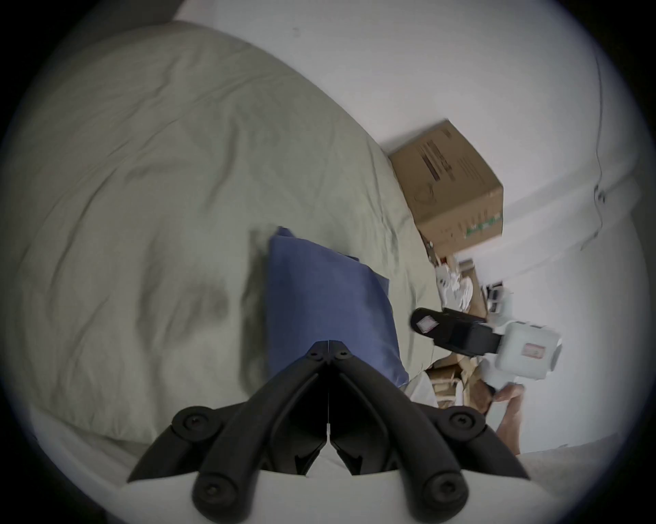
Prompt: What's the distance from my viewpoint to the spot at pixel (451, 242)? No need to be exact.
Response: It's roughly 100 centimetres from the lens.

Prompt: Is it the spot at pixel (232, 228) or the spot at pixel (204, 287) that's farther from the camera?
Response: the spot at pixel (232, 228)

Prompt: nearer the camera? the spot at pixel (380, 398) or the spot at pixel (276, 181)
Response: The spot at pixel (380, 398).

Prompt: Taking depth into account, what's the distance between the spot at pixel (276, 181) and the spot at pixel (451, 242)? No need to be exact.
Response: Just about 110 centimetres.

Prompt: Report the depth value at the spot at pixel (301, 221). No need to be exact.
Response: I'd estimate 27 centimetres.

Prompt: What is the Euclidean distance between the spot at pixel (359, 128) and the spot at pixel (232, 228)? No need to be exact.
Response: The distance is about 99 centimetres.

